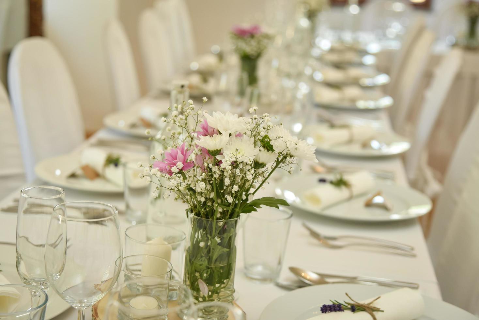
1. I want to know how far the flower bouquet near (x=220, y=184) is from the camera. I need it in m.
1.03 metres.
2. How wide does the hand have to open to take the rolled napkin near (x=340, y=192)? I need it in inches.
Probably around 2 inches.
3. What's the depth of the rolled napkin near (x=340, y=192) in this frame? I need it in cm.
146 centimetres from the camera.
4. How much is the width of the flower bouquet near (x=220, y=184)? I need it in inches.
Around 8 inches across.
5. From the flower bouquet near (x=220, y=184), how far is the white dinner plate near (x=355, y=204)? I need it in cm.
It comes to 51 centimetres.
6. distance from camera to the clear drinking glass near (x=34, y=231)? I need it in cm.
101 centimetres, roughly.
